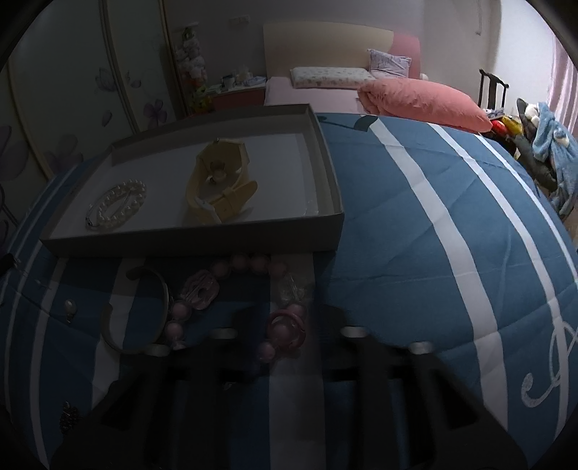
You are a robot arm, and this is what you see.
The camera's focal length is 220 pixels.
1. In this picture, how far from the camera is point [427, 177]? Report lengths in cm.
19.9
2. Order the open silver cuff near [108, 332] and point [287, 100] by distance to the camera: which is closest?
open silver cuff near [108, 332]
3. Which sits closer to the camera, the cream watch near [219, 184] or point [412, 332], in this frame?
point [412, 332]
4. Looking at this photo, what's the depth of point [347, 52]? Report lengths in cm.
142.6
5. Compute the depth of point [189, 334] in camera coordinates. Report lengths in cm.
11.5
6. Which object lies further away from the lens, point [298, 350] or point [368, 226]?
point [368, 226]
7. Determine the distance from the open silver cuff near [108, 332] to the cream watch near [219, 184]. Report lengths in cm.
16.2
